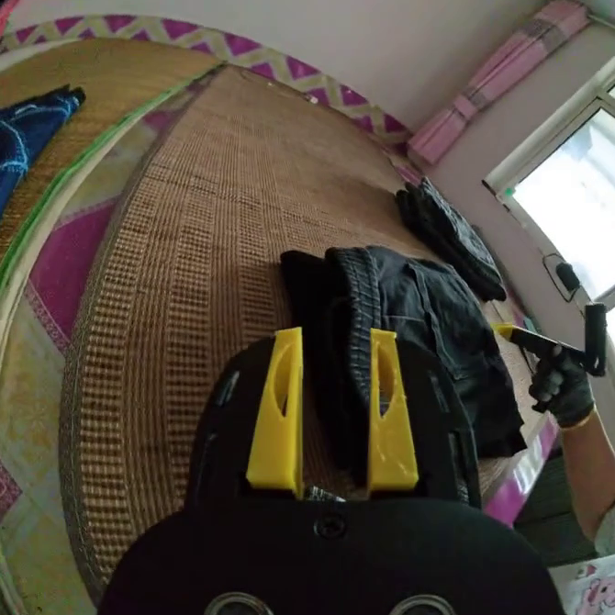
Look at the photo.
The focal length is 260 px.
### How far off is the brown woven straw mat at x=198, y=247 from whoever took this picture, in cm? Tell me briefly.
27.3 cm from the camera.

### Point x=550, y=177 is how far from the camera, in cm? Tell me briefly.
About 111.0 cm from the camera.

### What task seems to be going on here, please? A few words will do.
Folding or stacking clothes

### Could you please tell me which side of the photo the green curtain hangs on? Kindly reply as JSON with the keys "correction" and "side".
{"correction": "The curtain is pink, not green.", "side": "right"}

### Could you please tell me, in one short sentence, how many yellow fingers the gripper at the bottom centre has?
It has two yellow fingers.

